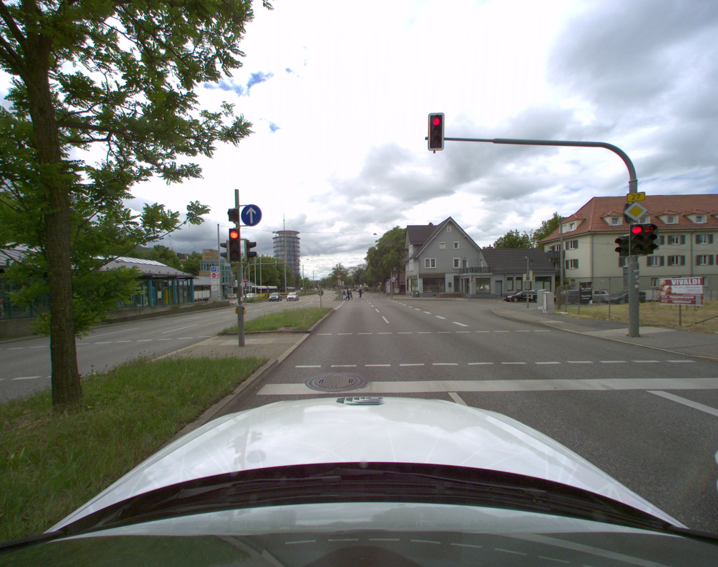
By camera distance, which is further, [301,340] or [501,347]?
[301,340]

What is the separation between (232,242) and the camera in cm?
756

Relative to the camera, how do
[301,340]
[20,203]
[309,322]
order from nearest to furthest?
1. [20,203]
2. [301,340]
3. [309,322]

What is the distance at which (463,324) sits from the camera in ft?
39.9

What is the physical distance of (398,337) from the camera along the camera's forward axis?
9058 mm

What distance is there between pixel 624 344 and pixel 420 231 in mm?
41744

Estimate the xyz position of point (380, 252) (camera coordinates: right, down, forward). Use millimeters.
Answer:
(4536, -6464, 62049)

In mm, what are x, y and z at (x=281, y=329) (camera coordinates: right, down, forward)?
(-2716, 1584, 9898)

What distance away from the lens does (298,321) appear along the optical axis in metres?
11.1

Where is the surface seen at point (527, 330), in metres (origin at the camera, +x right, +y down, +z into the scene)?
(5.96, 1.67, 10.16)

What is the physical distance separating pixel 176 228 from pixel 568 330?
1176 centimetres

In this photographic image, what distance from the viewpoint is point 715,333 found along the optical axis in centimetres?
794

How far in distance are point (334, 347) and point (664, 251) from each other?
2128 inches

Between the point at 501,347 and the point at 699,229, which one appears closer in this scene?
the point at 501,347

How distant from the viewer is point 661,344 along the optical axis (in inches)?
287

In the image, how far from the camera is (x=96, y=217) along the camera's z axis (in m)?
3.59

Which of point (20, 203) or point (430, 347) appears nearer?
point (20, 203)

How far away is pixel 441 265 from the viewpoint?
1725 inches

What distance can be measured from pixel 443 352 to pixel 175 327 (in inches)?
510

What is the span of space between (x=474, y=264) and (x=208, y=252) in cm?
5726

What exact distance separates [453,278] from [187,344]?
40.4 meters

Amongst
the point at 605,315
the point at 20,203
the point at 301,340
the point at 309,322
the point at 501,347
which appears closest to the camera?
the point at 20,203

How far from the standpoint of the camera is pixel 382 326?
37.8ft
